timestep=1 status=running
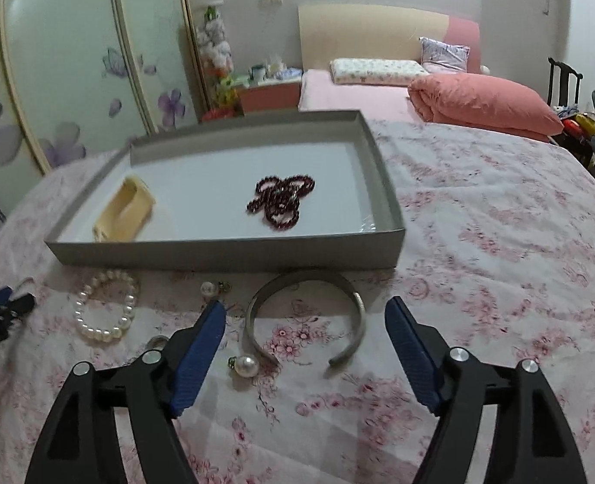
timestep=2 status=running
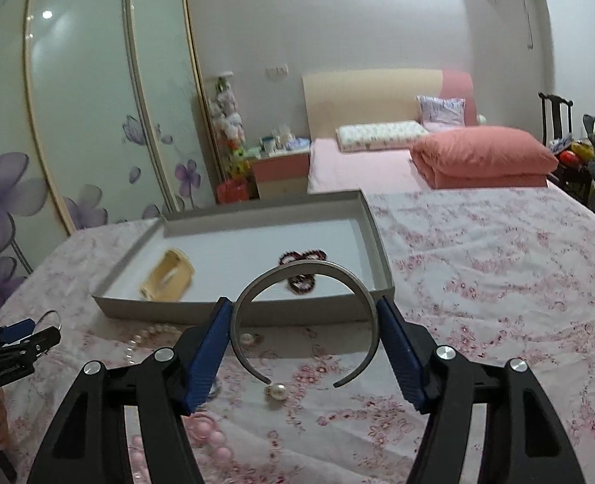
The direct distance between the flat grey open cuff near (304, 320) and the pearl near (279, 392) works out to 67 mm.
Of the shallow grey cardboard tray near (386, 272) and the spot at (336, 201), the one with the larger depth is the spot at (336, 201).
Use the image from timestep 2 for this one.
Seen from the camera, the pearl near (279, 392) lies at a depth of 164 mm.
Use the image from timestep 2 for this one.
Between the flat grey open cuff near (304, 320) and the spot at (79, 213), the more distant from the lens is the spot at (79, 213).
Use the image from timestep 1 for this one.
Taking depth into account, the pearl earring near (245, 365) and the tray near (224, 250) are 69 mm apart.
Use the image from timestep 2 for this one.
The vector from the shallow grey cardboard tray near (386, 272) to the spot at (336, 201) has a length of 176 mm.
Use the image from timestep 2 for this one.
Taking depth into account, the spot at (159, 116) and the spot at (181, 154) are 343 mm apart.
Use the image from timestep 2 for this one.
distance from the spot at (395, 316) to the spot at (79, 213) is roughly 1273 mm
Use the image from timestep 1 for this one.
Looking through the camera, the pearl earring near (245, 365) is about 126 mm away.
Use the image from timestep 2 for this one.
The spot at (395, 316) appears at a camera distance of 95 mm.
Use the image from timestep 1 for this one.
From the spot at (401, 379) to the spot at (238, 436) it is 88 mm.
